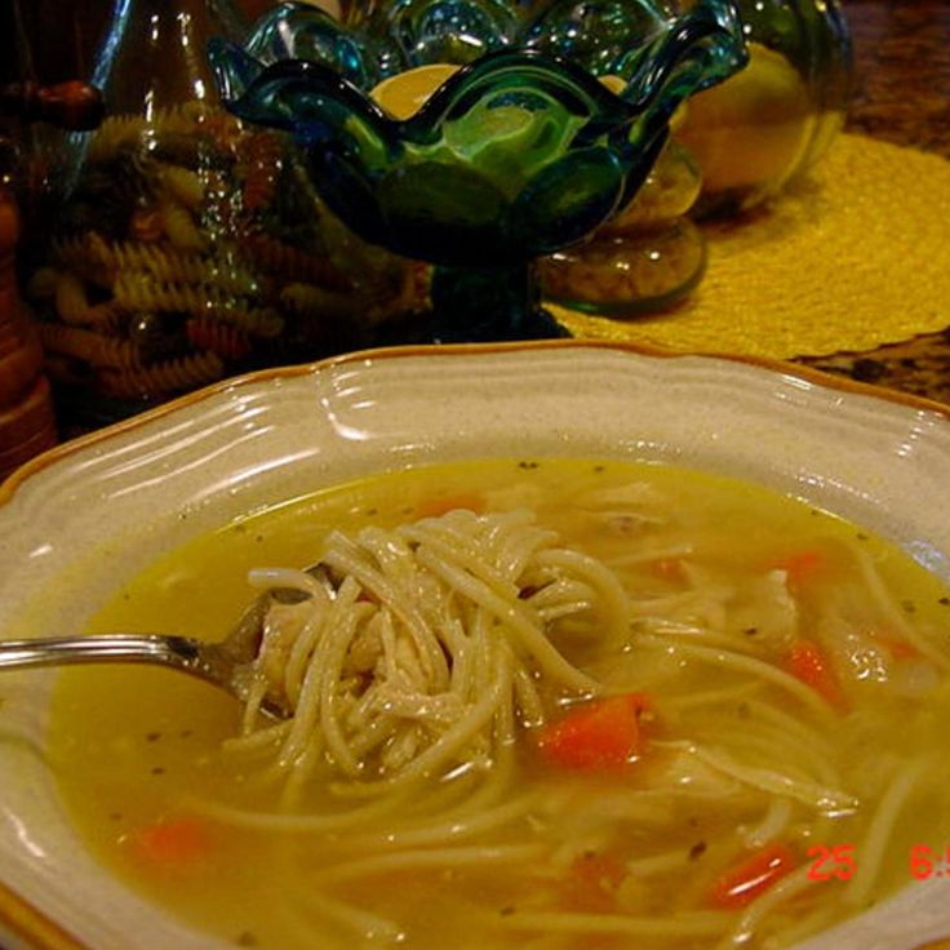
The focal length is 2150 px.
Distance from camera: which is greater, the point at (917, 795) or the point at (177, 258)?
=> point at (177, 258)
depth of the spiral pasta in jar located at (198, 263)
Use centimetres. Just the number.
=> 69.9
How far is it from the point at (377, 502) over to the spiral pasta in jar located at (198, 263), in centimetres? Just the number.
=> 10.4
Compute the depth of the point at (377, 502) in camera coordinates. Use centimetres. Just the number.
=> 66.3
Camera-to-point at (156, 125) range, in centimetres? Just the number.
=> 71.2
